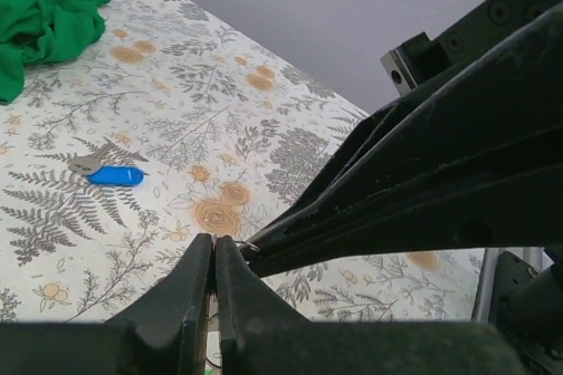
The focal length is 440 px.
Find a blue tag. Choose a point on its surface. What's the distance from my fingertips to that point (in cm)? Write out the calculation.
Where the fingertips would meet: pixel (211, 244), depth ≈ 14.9 cm
Blue tag: pixel (110, 175), depth ≈ 36.8 cm
Forward = object depth - fingertip depth = 36.8 - 14.9 = 21.9 cm
Right of the fingertips ≈ -9.2 cm
Down from the fingertips ≈ -3.0 cm
Distance = √(forward² + right² + down²) = √(21.9² + (-9.2)² + (-3.0)²) = 23.9 cm
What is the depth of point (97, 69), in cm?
48.7
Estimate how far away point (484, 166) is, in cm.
10.3
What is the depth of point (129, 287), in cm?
30.4
